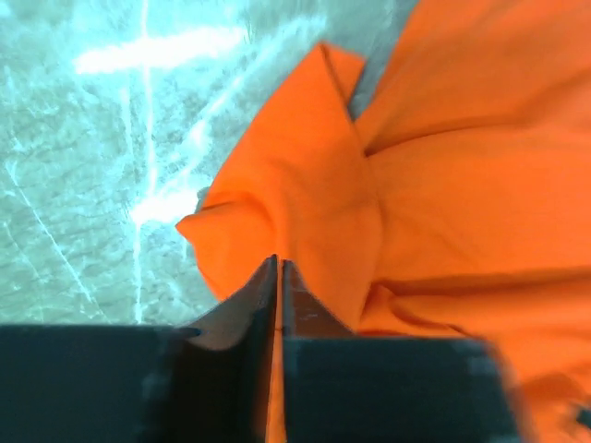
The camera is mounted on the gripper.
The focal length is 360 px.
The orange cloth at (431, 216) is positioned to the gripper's right.
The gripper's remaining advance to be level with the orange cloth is 2.6 inches.
